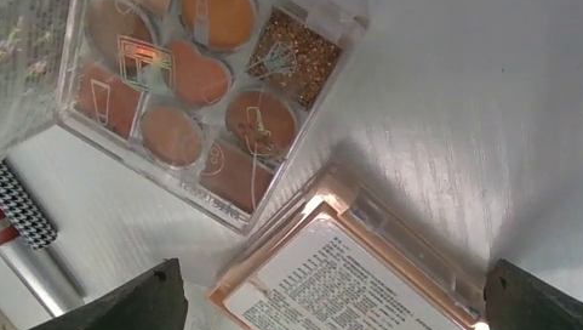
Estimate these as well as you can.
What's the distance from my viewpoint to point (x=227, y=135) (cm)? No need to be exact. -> Depth: 14 centimetres.
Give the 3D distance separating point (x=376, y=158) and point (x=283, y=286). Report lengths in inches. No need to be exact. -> Around 2 inches.
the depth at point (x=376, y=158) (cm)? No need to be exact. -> 14 centimetres.
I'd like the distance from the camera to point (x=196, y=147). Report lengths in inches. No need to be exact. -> Somewhere near 6 inches.
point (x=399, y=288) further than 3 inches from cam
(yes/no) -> Yes.
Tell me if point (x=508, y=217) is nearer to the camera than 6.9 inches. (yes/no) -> Yes.
